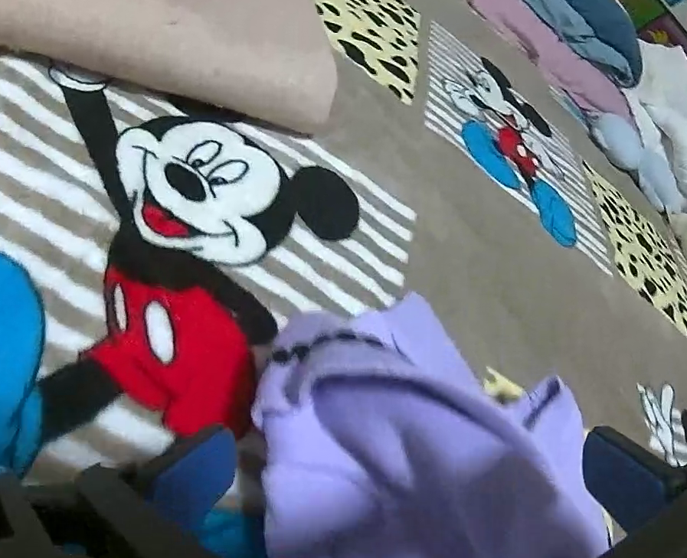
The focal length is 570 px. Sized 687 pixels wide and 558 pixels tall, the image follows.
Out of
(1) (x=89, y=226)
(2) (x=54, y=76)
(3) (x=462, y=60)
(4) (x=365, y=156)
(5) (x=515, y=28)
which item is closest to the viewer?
(1) (x=89, y=226)

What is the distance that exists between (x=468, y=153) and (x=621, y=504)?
19.44 inches

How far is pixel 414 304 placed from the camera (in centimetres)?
34.9

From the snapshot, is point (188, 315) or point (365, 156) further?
point (365, 156)

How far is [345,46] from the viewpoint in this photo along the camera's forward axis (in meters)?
0.54

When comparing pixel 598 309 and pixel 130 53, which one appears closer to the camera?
pixel 130 53

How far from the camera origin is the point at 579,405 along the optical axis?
0.43 m

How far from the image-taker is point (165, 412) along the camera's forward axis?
0.23 meters

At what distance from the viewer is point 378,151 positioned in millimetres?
454

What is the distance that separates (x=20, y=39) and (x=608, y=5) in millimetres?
1173

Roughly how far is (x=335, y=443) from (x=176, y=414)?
7.3cm

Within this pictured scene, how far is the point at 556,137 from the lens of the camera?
81.6 cm

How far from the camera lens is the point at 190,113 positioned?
13.63 inches

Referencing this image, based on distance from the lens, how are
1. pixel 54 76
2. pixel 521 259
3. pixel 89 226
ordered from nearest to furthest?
1. pixel 89 226
2. pixel 54 76
3. pixel 521 259

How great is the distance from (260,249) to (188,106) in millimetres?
116

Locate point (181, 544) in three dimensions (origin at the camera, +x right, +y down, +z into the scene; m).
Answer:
(-0.024, 0.037, 0.073)

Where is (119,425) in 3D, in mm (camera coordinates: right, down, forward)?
(-92, 58, 214)

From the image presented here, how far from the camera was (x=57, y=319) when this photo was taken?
0.728ft

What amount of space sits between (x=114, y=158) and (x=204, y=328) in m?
0.11

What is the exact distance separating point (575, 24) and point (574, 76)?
0.12 meters

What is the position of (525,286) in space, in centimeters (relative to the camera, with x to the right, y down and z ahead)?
(15.8, 0.6, 48.0)

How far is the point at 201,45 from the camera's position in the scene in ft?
1.06

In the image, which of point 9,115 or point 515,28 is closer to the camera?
point 9,115
